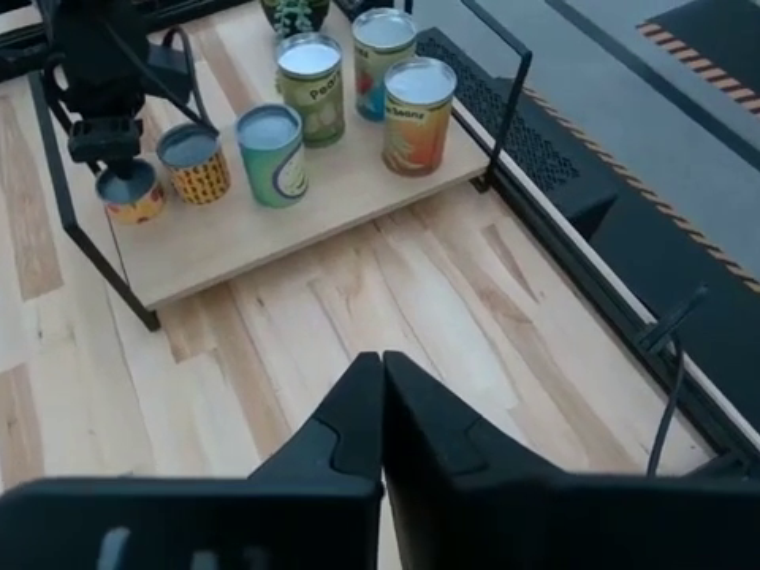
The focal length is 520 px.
Only counting the approach direction, the green-labelled can seen at [268, 127] is forward of the fingertip plane by 431 mm.
The lateral and vertical move bringing the gripper in line with the green-labelled can seen at [268, 127] is 72 mm left and 27 mm up.
